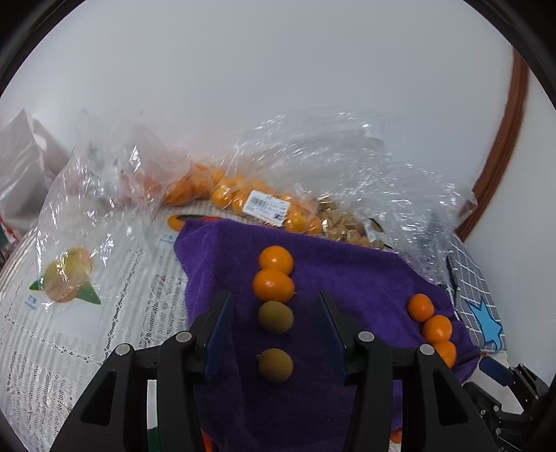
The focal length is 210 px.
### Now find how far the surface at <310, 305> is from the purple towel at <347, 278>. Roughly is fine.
Roughly 8 cm.

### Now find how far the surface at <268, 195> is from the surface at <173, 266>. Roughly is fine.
Roughly 17 cm.

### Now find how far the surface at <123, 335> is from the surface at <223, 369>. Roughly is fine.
Roughly 9 cm.

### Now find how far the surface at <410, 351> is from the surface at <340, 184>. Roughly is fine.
Roughly 31 cm.

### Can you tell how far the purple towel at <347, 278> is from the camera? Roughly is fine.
Roughly 26 cm.

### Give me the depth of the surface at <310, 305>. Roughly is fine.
Roughly 20 cm.

